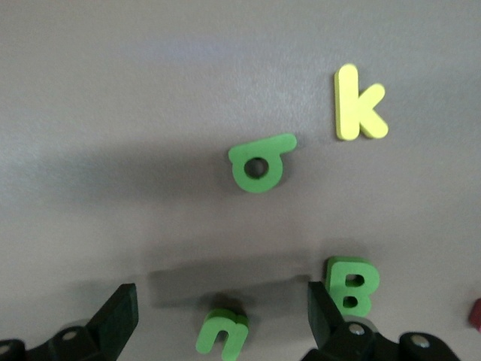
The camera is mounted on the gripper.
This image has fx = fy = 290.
<question>Operator check: the round green letter located at column 259, row 164 left or right of TCP?</question>
<answer>right</answer>
<question>I'd like the distance from the camera to the round green letter located at column 259, row 164. Use cm.</question>
<answer>approx. 14.4 centimetres</answer>
